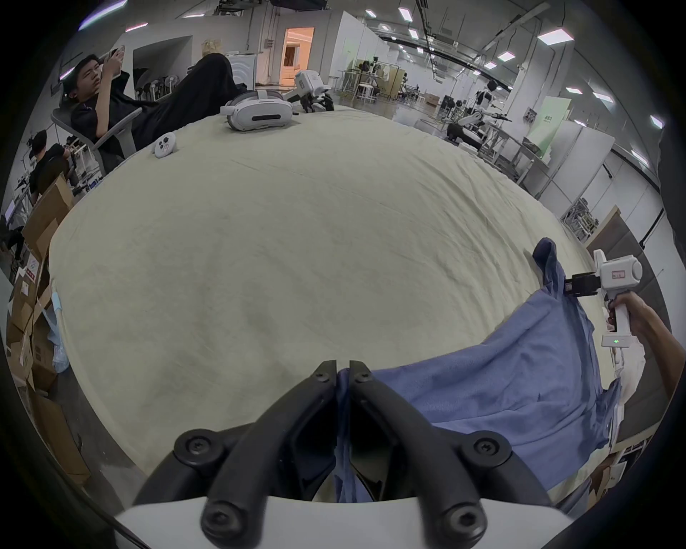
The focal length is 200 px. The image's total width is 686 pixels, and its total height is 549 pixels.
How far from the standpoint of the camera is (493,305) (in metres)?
0.212

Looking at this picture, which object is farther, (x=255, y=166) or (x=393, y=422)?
(x=255, y=166)

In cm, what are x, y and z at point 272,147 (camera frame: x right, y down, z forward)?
(-14.3, -25.9, 34.3)

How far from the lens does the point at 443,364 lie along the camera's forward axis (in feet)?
0.468

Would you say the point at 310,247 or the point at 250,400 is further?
the point at 310,247

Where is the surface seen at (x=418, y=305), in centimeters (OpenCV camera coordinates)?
(7.4, 3.1, 19.1)

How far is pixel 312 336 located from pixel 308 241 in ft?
0.339

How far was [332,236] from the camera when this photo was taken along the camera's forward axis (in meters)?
0.221

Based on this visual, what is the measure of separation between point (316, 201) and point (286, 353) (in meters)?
0.192

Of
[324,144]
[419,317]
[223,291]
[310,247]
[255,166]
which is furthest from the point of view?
[324,144]

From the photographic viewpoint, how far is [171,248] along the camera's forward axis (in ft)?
0.568

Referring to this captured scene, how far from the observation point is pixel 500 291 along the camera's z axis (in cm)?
22.9

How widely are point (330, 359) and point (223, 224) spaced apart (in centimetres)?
18.7

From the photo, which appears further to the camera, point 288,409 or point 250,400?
point 250,400

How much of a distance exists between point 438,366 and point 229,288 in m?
0.191

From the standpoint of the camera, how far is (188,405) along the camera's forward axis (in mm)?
101

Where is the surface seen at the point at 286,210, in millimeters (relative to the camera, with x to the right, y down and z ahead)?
(-70, -79, 235)

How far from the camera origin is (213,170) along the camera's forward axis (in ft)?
0.886

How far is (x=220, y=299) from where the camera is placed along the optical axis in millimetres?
156

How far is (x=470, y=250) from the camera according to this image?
262 millimetres

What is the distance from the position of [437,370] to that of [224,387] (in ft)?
0.541

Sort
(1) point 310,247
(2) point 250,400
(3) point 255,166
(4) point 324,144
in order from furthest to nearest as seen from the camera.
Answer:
(4) point 324,144, (3) point 255,166, (1) point 310,247, (2) point 250,400

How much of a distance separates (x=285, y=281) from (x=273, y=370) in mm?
79
